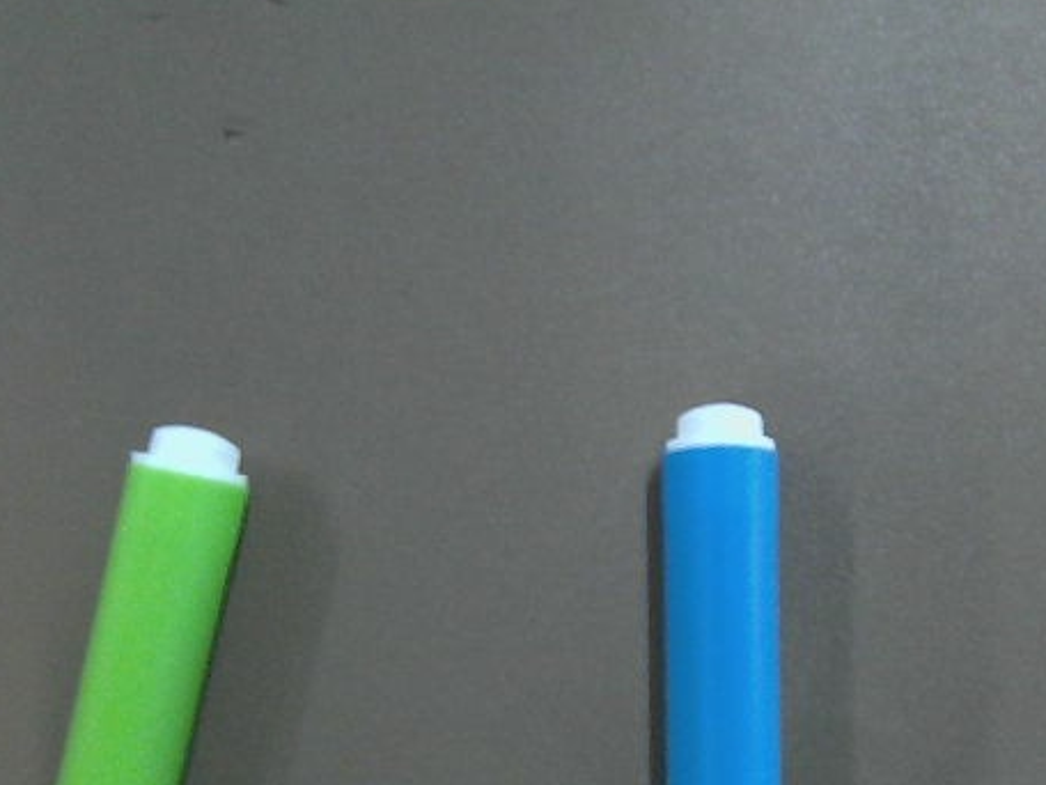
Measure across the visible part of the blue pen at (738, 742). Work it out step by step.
True size: about 1.5 cm
Edges: (669, 743), (779, 742)
Apparent size = sqrt((779 - 669)^2 + (743 - 742)^2) = 110 px
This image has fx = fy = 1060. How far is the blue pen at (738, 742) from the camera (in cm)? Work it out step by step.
Distance = focal length * true size / apparent size = 1060 * 1.5 / 110 = 14.5 cm
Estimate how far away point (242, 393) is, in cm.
15.6
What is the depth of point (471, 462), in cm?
15.6
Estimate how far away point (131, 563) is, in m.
0.140
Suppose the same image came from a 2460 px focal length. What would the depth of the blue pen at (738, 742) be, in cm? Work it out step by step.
Distance = focal length * true size / apparent size = 2460 * 1.5 / 110 = 33.5 cm
